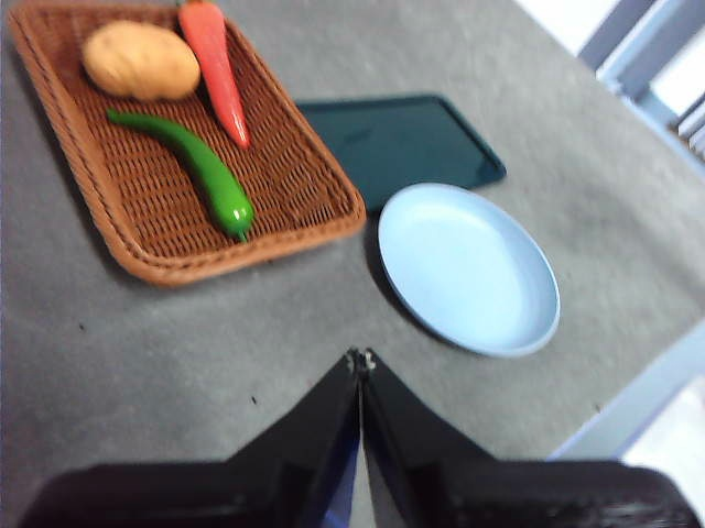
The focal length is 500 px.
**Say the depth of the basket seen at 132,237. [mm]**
308 mm

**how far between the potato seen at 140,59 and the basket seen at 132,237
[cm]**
19 cm

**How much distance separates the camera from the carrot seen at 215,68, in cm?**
45 cm

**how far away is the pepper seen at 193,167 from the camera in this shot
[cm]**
40 cm

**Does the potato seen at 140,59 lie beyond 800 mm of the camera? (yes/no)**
No

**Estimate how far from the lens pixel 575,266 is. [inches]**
23 in

